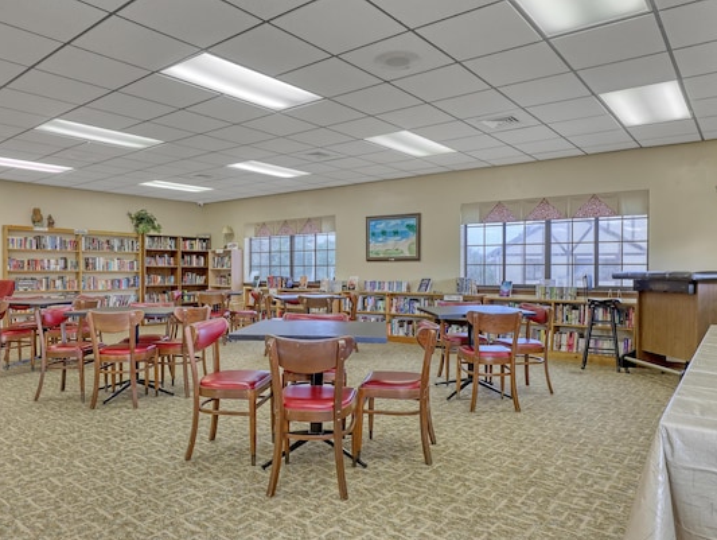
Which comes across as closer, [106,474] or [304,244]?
[106,474]

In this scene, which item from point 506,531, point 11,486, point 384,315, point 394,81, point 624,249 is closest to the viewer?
point 506,531

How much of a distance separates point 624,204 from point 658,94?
8.22 ft

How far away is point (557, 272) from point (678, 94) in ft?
11.4

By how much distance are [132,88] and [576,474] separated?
4.69 meters

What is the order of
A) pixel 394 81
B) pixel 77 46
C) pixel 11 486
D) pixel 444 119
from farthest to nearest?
pixel 444 119 → pixel 394 81 → pixel 77 46 → pixel 11 486

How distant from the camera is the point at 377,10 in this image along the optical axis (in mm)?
3204

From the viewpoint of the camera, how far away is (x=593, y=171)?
24.0 feet

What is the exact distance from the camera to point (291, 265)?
11.1 metres

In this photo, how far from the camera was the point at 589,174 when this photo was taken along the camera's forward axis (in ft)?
24.1

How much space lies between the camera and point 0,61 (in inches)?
157

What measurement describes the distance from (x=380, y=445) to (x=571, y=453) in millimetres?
1330

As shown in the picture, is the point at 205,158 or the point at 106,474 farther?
the point at 205,158

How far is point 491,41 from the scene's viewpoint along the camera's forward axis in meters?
3.65

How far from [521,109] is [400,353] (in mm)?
3986

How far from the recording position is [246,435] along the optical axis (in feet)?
12.8

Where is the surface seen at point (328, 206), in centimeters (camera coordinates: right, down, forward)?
(-59, -127, 1021)

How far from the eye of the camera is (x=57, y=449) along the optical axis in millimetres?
3589

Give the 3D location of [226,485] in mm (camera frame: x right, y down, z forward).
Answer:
(-771, 1261, 2980)

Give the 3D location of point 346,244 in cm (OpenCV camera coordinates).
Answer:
(-23, -50, 1000)

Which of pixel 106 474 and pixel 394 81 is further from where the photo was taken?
pixel 394 81

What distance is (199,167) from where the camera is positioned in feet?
26.6

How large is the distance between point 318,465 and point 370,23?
9.61 ft
